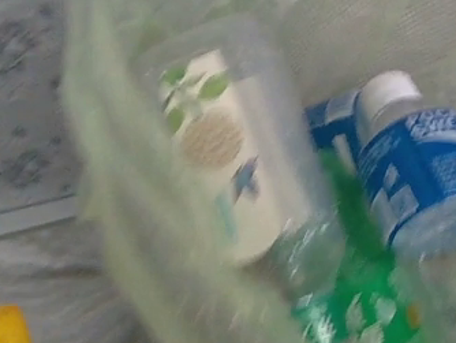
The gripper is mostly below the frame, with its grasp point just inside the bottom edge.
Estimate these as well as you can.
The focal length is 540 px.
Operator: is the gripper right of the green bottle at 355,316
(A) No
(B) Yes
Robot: A
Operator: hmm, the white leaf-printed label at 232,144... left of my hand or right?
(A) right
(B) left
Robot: B
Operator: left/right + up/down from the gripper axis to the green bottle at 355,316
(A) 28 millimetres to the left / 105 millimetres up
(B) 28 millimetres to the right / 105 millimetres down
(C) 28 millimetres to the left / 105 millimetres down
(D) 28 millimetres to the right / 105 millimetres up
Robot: B
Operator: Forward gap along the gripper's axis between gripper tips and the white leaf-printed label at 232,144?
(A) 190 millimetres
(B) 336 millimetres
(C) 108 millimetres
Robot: C
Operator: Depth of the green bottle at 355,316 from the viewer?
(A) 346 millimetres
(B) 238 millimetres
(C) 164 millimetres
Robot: B
